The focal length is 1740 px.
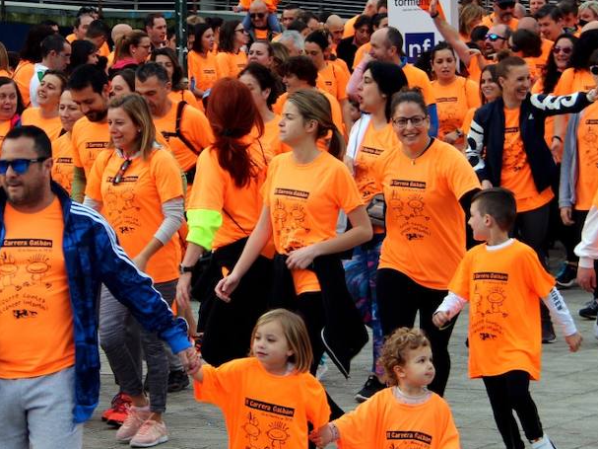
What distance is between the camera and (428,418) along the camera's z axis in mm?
6699

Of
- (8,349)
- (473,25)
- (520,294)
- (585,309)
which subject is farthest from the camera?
(473,25)

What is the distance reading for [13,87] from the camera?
451 inches

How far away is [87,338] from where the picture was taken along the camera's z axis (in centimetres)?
626

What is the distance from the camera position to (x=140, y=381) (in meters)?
9.04

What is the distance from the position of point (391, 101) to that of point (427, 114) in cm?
59

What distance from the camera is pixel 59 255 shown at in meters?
6.25

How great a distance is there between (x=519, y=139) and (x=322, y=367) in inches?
85.1

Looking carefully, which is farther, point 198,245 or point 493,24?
point 493,24

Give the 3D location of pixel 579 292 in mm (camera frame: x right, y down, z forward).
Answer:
(2108, 510, 13356)

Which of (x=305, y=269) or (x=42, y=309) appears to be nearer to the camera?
(x=42, y=309)

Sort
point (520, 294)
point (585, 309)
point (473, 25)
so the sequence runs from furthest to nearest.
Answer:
point (473, 25), point (585, 309), point (520, 294)

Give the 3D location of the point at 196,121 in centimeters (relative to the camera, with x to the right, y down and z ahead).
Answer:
(-60, -60, 1023)

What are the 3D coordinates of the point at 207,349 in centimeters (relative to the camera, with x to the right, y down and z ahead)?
(-45, 62, 862)

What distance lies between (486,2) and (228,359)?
1579 centimetres

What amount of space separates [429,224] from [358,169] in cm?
116

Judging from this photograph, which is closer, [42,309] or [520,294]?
[42,309]

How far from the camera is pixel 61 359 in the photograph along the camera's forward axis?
6.26m

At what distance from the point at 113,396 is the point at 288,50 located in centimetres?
407

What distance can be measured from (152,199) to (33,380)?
2905 millimetres

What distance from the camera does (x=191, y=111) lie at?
10226 millimetres

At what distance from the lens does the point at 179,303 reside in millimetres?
8784

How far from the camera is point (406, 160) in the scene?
8.72 meters
